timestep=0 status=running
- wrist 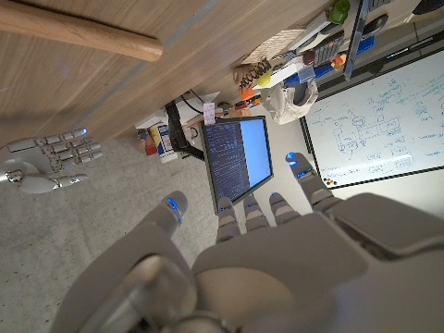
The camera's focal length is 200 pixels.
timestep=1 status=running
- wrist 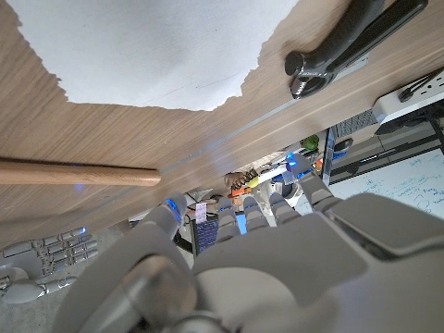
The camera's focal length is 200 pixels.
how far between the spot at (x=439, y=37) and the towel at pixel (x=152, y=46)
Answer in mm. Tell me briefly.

About 430 mm, straight-line.

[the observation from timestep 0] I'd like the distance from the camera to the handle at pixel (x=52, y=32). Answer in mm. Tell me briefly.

261 mm or so.

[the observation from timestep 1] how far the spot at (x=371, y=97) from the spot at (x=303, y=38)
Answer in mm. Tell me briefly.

It comes to 340 mm.

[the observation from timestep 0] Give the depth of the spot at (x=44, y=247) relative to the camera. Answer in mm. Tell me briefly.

Around 784 mm.

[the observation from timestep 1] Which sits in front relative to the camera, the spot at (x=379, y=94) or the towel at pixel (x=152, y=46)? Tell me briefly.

The towel at pixel (x=152, y=46) is closer to the camera.

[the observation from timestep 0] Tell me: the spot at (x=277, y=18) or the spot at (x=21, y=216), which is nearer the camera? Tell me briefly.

I'd say the spot at (x=277, y=18).

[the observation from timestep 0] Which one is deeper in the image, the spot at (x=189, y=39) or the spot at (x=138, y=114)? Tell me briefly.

The farther one is the spot at (x=138, y=114).

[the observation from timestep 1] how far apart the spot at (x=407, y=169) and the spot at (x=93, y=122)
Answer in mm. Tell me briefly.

Best guess: 2075 mm.

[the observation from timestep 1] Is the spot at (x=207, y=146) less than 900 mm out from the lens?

Yes.

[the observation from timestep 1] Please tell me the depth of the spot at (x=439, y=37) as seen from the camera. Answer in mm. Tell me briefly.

Roughly 331 mm from the viewpoint.

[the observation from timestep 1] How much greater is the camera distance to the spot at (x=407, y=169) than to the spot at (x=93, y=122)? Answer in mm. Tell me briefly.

Around 1344 mm, I think.

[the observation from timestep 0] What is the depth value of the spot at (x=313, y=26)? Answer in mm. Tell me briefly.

I'd say 650 mm.

